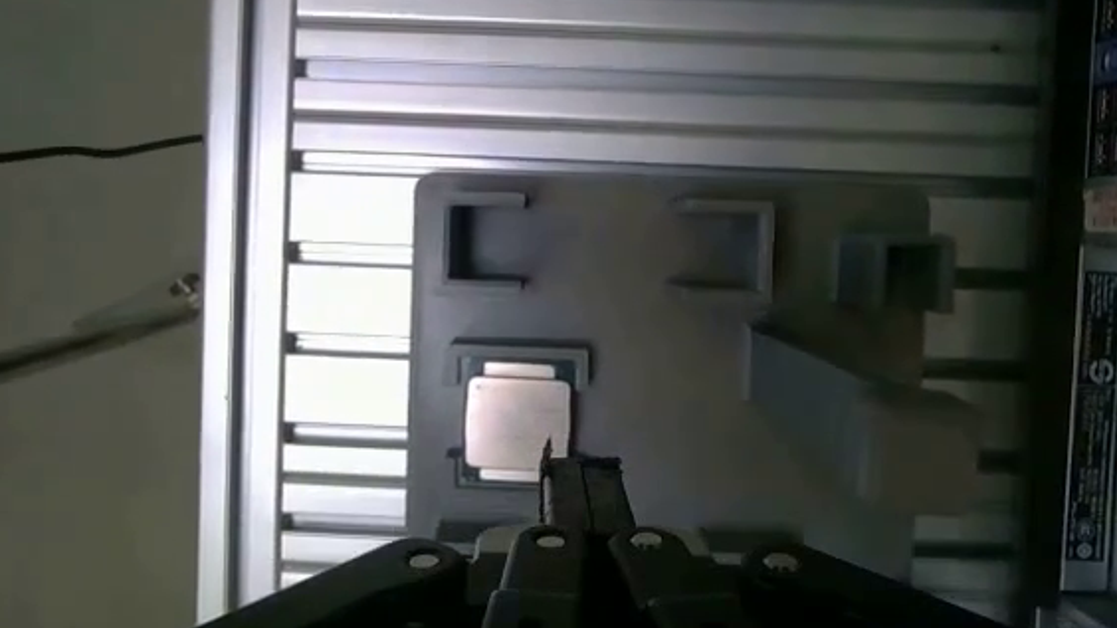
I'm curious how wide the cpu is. 43 mm
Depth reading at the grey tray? 329 mm
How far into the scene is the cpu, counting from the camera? 318 mm
